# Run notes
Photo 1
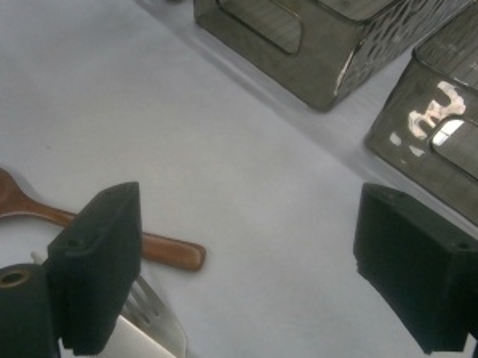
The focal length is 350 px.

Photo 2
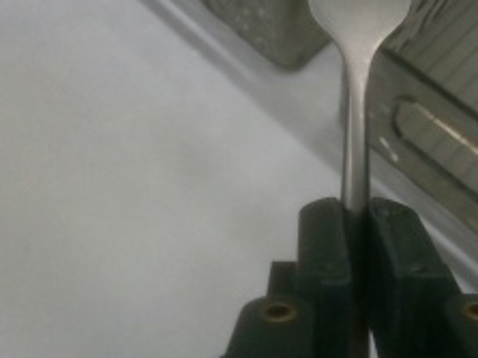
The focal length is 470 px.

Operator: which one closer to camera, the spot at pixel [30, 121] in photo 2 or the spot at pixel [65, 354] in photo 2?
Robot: the spot at pixel [65, 354] in photo 2
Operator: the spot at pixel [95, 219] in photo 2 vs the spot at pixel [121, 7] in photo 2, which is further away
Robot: the spot at pixel [121, 7] in photo 2
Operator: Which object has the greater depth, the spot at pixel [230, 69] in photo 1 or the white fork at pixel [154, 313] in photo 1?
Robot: the spot at pixel [230, 69] in photo 1
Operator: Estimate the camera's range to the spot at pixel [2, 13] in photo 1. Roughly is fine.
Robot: 12 inches
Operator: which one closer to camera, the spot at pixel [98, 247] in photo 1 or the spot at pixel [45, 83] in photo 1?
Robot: the spot at pixel [98, 247] in photo 1
